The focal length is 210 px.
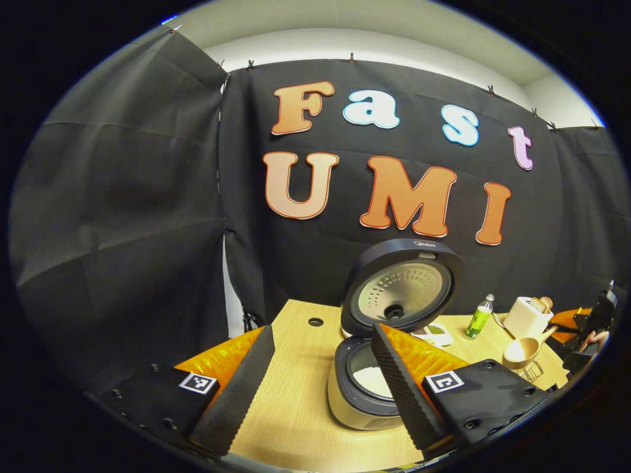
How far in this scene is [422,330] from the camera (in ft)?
2.055

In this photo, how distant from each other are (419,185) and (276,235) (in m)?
0.648

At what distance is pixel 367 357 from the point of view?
1.220 feet

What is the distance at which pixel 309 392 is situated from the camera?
0.363 m

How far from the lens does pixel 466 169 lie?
2.215ft

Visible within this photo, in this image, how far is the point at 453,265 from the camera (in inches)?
11.78

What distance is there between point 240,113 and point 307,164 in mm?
491

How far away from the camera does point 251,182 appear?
3.004 ft

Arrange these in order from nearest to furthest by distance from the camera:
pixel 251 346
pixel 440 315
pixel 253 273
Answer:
pixel 251 346 → pixel 440 315 → pixel 253 273

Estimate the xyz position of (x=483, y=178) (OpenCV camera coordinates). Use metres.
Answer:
(0.726, -0.290, 0.660)

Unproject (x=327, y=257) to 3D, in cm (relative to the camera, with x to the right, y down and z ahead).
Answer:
(5.0, 9.7, 86.3)

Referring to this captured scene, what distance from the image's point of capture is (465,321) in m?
0.677

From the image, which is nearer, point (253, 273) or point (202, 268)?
point (202, 268)

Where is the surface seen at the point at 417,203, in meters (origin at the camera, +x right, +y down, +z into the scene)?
(0.403, -0.150, 0.750)

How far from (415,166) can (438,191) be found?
0.149 m

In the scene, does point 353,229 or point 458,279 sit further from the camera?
point 353,229

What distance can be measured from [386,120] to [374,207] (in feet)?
1.431

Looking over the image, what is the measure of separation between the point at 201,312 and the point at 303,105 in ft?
3.790

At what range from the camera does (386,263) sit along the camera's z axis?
30.2cm

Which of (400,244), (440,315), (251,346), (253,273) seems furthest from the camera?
(253,273)

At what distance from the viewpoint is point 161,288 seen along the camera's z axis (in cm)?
56.9

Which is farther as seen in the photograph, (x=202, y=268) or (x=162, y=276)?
(x=202, y=268)

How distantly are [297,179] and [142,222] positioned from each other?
0.621 metres
